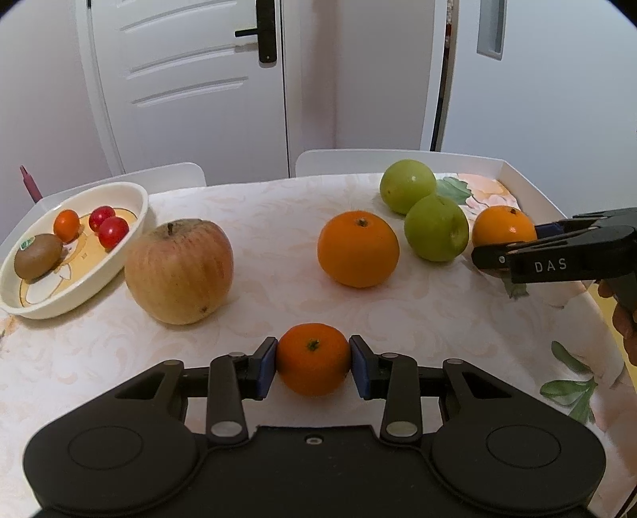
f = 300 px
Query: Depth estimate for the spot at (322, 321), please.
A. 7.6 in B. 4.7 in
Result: A
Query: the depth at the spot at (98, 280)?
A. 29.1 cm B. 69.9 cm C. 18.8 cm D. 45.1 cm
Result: C
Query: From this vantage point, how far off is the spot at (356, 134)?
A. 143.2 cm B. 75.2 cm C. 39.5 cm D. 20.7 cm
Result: B
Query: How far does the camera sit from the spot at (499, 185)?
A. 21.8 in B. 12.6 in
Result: B
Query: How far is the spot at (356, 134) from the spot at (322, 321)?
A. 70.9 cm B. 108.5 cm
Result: A
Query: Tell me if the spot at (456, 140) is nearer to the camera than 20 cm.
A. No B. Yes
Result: A
